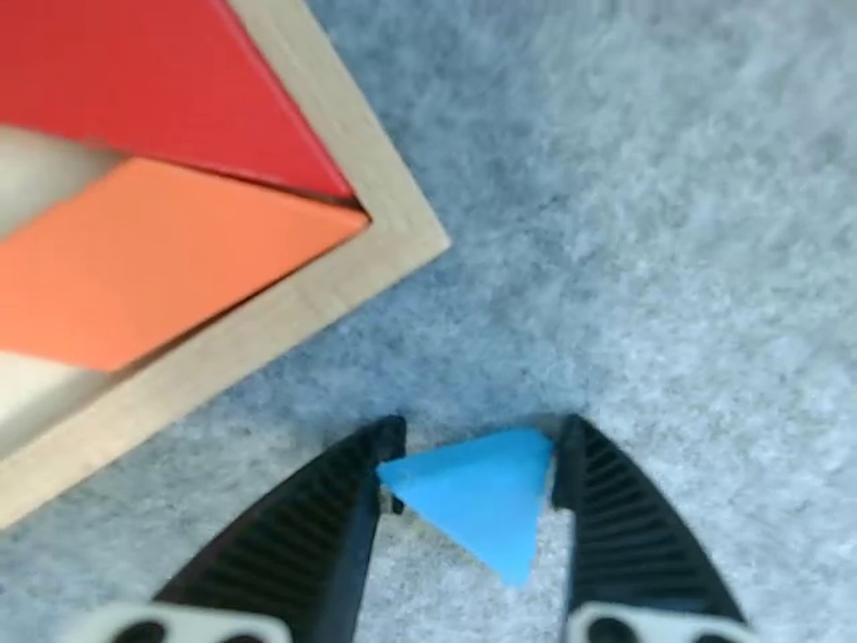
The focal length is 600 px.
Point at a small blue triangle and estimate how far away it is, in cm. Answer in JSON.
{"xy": [481, 494], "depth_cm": 10.7}
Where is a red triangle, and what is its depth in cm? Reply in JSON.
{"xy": [162, 81], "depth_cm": 8.3}
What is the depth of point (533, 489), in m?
0.109
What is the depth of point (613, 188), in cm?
10.8
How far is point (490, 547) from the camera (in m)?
0.107
